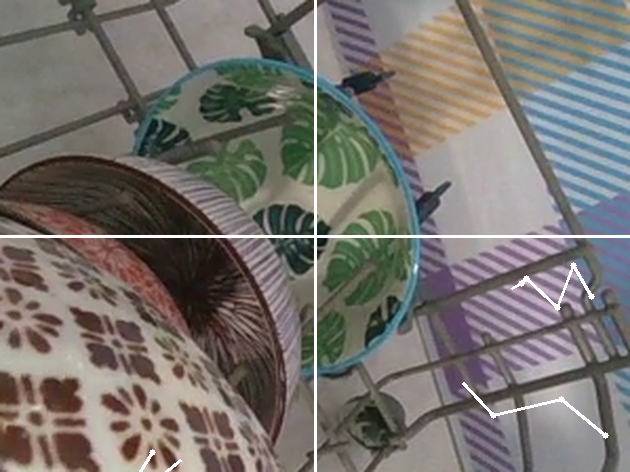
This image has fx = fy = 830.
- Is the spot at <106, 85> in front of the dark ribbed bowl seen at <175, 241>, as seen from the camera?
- no
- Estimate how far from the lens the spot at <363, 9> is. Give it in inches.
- I'd say 26.2 inches.
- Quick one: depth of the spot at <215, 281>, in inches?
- Approximately 8.2 inches.
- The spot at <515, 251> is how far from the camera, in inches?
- Estimated at 22.9 inches.
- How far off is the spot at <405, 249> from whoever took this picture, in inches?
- Roughly 11.3 inches from the viewpoint.
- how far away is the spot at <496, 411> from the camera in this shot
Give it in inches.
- About 23.0 inches.
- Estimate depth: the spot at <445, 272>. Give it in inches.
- About 24.2 inches from the camera.
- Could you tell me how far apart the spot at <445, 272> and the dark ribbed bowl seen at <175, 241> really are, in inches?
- Approximately 16.9 inches.
